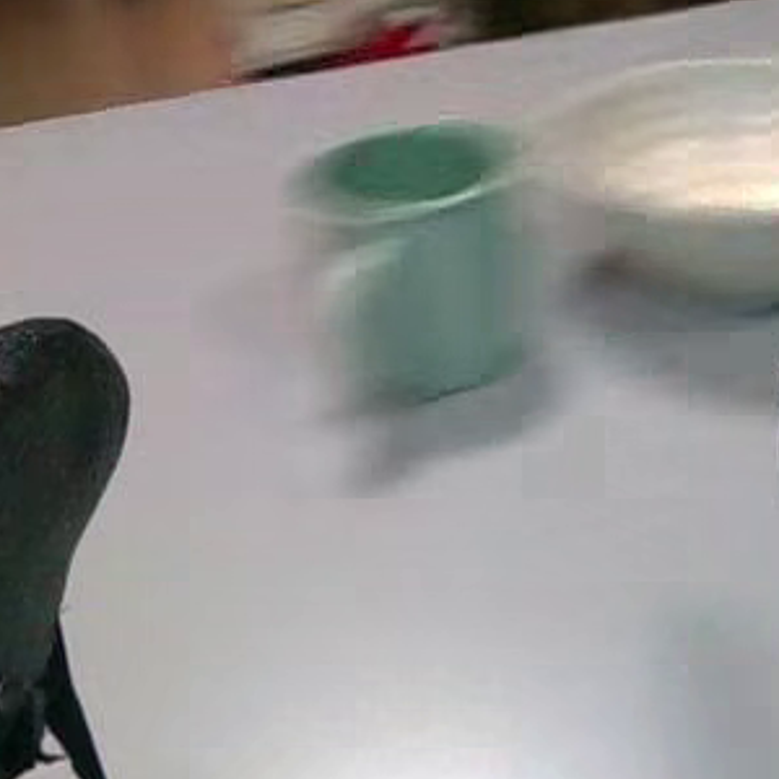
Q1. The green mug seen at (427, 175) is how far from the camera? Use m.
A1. Roughly 0.396 m from the viewpoint.

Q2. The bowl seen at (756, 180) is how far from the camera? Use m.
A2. Roughly 0.443 m from the viewpoint.

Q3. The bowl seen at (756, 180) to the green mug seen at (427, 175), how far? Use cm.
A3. I'd say 14.8 cm.

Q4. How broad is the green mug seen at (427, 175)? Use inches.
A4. I'd say 2.7 in.

